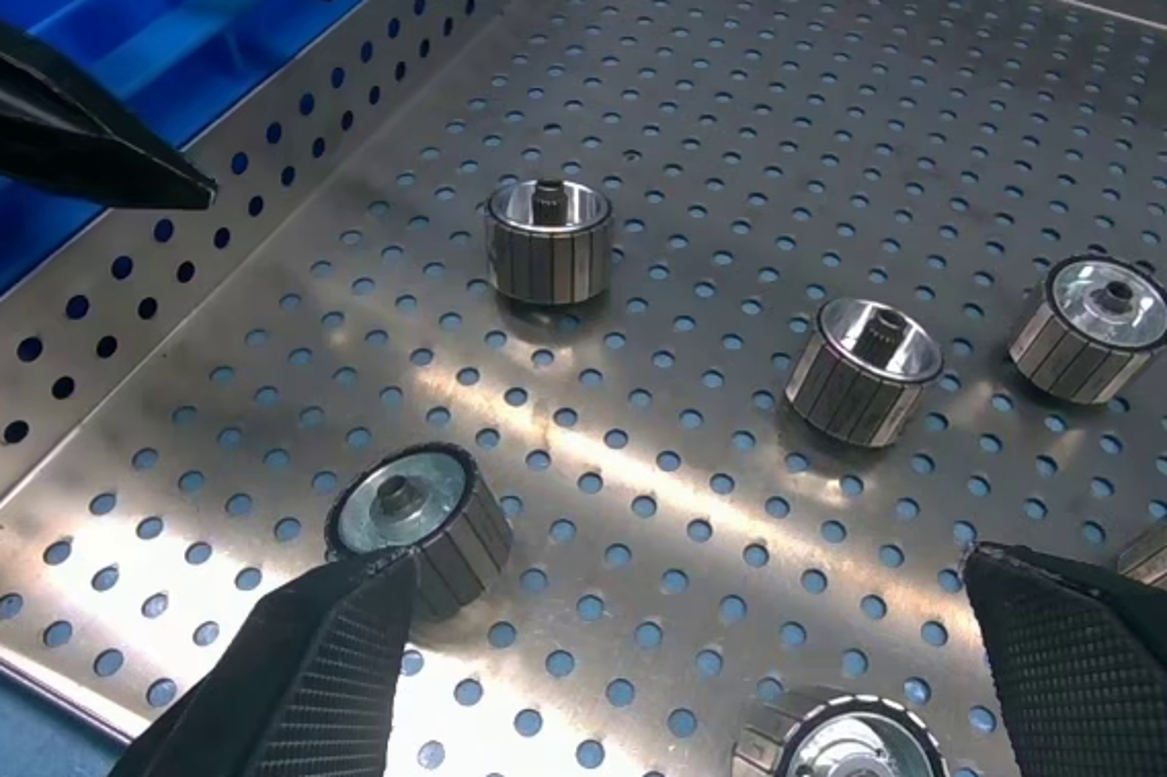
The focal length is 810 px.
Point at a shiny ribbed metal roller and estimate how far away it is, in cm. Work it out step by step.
Position in the image: (548, 224)
Edge pixels: (549, 179), (549, 304)
Span in pixels = 304 − 179 = 125 px
True span ≈ 3.8 cm
Depth = focal length × true span ÷ span in pixels = 810 × 3.8 ÷ 125 = 24.6 cm
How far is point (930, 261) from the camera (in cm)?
28.2
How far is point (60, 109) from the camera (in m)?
0.146
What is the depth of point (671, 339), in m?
0.253
